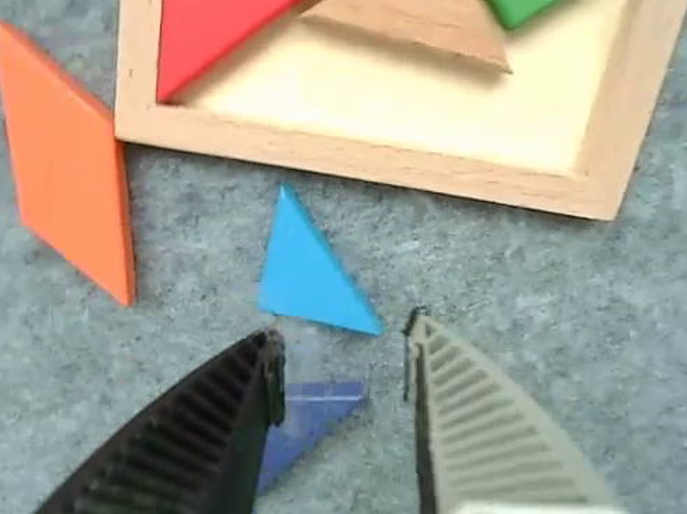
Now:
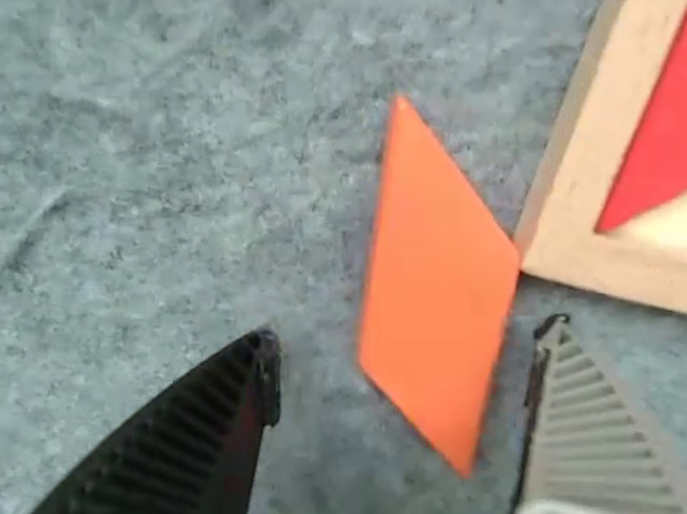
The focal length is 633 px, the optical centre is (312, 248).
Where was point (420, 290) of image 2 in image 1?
[50, 160]
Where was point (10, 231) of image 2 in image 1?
out of view
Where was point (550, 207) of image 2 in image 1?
[120, 89]
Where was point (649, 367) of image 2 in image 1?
[255, 212]
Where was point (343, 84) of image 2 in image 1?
out of view
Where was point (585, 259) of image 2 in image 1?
[157, 125]
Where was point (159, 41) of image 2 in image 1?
out of view
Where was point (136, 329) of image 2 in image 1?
out of view
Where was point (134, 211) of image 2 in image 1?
out of view
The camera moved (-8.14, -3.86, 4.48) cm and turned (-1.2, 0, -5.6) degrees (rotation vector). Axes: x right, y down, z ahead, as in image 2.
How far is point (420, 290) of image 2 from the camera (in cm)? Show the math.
In image 1: (50, 160)
Lens distortion: small
Without the rotation = (50, 160) rotated by (1.2, 0, 5.6) degrees = (60, 121)
Parallax in x = 60 − 420 = -360 px
Pixels from centre = 60 − 312 = -252 px
Depth = (focal length × move right − pixels from centre × move ahead) ÷ parallax = (633 × (-8.14) − (-252) × 4.48) ÷ (-360) = (-5152.62 − (-1128.96)) ÷ (-360) = -4023.66 ÷ (-360) = 11.2 cm
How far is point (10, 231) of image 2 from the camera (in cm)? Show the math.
In image 1: out of view, so can't triangulate
Estimated depth ≈ 12.2 cm
